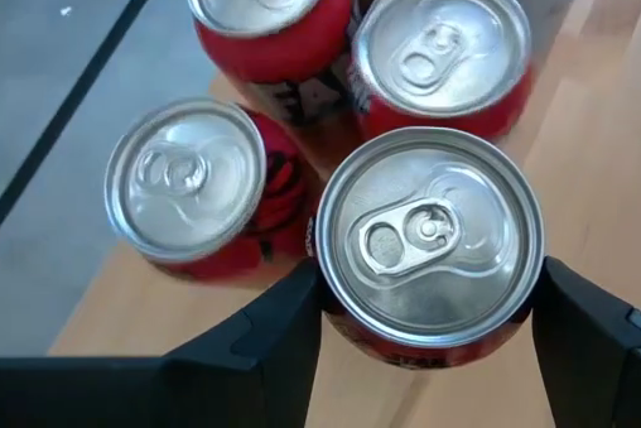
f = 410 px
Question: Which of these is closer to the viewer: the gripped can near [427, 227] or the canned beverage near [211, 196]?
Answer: gripped can

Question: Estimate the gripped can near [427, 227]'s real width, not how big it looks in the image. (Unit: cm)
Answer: 5.4

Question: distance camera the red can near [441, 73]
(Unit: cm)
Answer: 12.9

